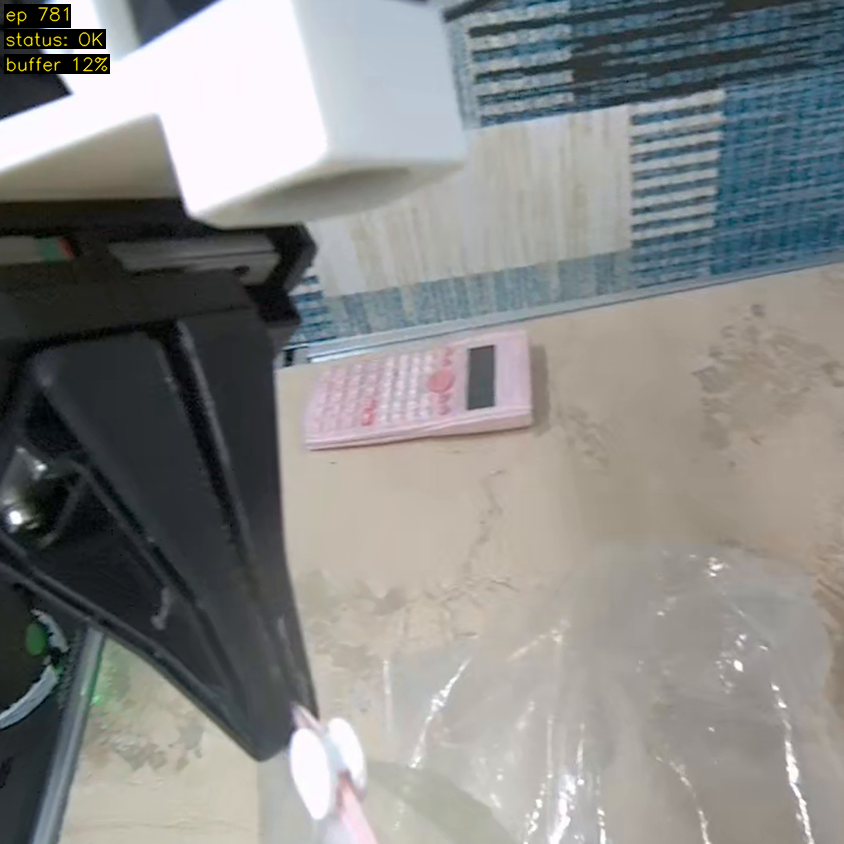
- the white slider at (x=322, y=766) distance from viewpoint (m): 0.153
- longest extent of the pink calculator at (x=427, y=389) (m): 0.157
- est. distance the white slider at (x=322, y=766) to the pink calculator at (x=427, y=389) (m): 0.403
